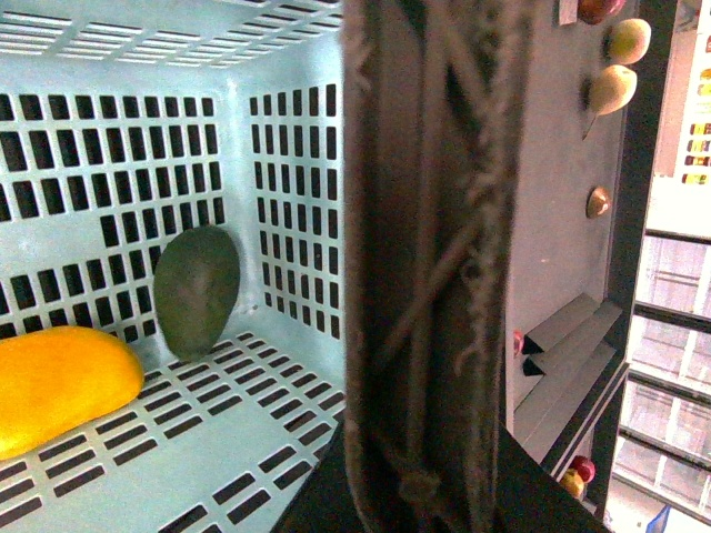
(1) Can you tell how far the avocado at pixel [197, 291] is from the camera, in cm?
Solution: 30.7 cm or so.
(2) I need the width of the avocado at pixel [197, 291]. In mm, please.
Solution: 56 mm or so.
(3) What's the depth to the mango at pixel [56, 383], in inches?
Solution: It's roughly 9.8 in from the lens.
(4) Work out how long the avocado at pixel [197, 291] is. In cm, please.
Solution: I'd put the avocado at pixel [197, 291] at 9.6 cm.
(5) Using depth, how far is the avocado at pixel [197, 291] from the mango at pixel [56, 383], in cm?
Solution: It's about 9.7 cm.
